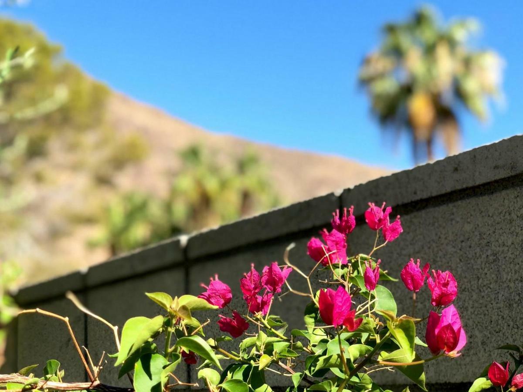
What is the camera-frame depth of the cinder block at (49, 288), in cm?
320.5
